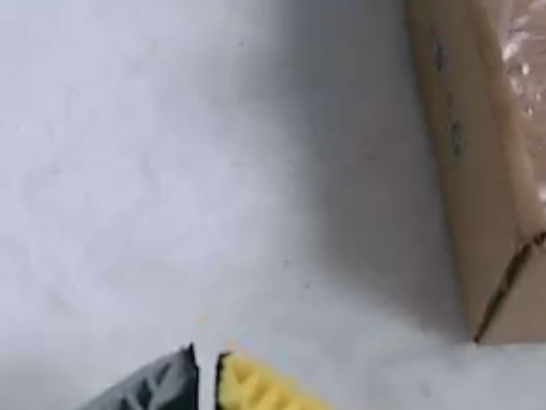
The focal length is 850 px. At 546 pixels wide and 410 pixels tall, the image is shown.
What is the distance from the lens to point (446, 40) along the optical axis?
0.225 metres

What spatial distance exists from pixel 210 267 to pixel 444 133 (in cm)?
7.4

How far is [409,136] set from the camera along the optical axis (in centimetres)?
25.2

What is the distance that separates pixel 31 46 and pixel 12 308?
94mm

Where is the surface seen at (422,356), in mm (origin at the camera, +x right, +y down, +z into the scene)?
(39, 39, 222)

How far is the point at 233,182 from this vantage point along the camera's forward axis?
245 millimetres

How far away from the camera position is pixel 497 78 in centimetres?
19.1

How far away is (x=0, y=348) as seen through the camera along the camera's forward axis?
0.220 metres

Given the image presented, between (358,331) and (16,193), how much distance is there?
0.345ft

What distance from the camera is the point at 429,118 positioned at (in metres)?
0.249

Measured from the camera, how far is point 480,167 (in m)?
0.202

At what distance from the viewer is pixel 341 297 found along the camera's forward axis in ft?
0.752

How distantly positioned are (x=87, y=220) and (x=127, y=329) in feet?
0.118

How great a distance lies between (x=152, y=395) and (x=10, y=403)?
106mm

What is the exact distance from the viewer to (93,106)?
26.1cm

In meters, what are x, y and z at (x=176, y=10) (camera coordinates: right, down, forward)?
(-0.032, -0.064, 0.281)

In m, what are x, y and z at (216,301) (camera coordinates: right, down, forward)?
(-0.015, 0.026, 0.227)

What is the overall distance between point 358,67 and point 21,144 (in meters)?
0.105
